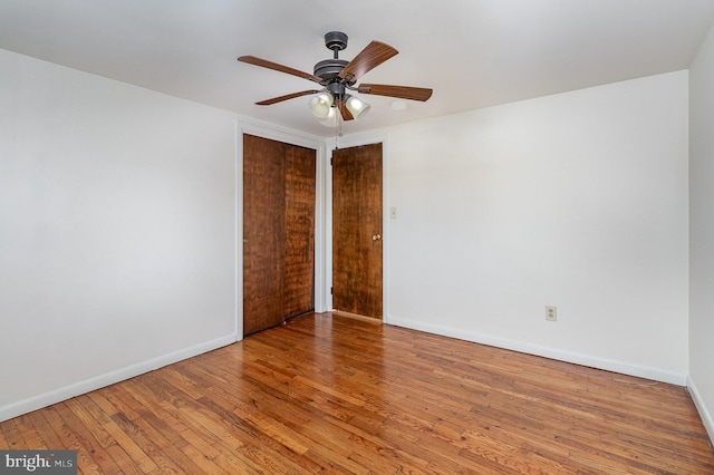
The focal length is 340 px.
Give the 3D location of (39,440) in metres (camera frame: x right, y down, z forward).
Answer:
(-1.73, 1.11, 1.86)

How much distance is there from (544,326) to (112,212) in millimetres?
3554

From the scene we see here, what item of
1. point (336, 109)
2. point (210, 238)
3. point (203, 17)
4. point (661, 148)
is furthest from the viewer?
point (210, 238)

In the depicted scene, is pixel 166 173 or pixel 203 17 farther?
pixel 166 173

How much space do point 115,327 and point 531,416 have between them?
2908 millimetres

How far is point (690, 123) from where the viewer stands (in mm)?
2314

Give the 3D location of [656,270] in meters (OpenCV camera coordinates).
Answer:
(2.16, 0.24, 2.46)

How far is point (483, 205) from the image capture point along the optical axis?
3.21 m

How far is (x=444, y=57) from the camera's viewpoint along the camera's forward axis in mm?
2135

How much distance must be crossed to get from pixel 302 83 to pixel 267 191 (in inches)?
57.2

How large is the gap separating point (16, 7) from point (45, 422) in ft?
7.36

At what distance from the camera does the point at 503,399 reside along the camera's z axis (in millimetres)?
2256

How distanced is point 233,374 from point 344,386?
2.93ft

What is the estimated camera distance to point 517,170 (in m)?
3.01

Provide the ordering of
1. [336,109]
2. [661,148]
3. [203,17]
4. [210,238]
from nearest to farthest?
[203,17], [336,109], [661,148], [210,238]

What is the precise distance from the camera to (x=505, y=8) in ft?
5.36

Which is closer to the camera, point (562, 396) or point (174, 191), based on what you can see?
point (562, 396)

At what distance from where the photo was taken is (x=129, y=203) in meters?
2.59

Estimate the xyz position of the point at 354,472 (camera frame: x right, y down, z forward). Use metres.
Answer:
(-0.01, 1.11, 1.62)

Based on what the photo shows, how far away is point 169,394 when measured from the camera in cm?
235

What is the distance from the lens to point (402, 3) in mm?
1599

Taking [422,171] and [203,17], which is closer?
[203,17]

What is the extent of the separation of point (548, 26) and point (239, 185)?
273 cm
